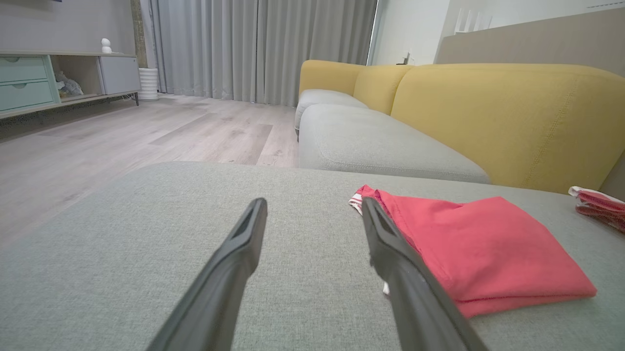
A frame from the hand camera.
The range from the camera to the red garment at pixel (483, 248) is 0.23 meters.
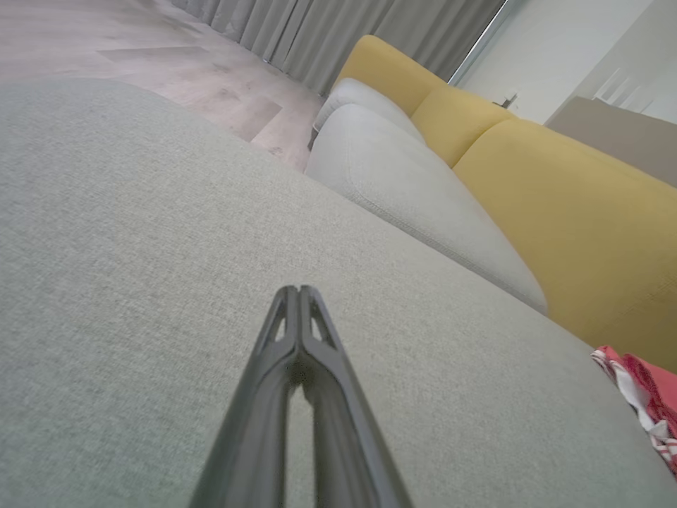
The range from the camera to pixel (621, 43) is 1.63 meters.
